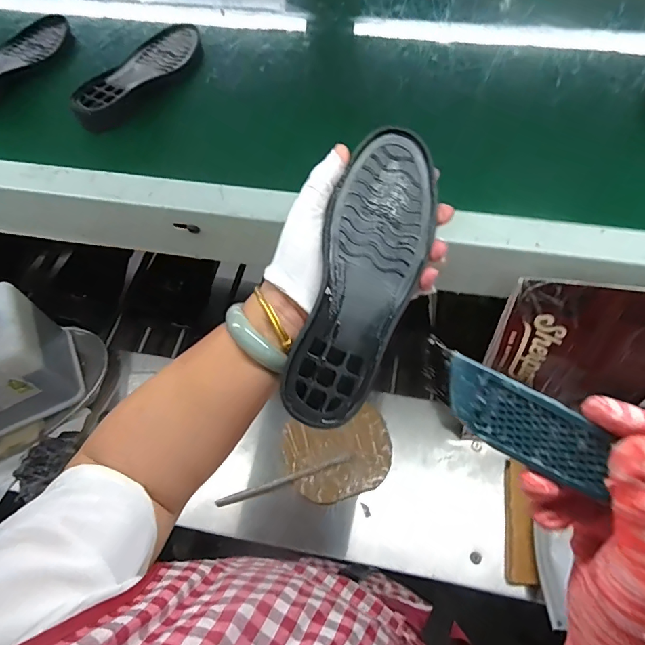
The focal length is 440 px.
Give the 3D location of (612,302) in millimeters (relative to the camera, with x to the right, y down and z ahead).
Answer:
(262, -18, 397)

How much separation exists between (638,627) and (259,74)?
622 millimetres

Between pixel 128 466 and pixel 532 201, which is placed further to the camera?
pixel 532 201

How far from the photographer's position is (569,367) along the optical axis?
0.470 metres

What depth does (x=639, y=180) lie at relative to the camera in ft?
1.643

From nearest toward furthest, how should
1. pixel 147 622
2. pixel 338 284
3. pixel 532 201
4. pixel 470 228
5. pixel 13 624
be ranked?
pixel 13 624 → pixel 147 622 → pixel 338 284 → pixel 470 228 → pixel 532 201

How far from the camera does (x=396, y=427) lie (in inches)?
25.88

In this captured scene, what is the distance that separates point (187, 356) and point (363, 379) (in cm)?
14.3

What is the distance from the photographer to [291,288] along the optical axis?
12.39 inches

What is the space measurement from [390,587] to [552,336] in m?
0.331

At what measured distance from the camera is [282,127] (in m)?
0.567

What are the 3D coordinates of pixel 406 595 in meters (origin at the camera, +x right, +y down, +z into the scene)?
(0.093, 0.303, 0.487)

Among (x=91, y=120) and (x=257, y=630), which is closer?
(x=257, y=630)

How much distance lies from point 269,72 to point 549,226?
0.394m

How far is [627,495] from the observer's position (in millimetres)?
187

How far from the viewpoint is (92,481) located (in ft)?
1.008

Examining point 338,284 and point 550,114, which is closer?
point 338,284

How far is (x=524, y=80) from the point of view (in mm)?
532

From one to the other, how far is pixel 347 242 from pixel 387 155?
7.0 centimetres

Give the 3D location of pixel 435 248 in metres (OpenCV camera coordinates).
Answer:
(0.082, -0.054, 0.318)

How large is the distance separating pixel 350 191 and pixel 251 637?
28.7 centimetres

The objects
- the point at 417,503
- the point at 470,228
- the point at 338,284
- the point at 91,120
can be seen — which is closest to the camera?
the point at 338,284

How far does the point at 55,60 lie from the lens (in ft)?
1.928
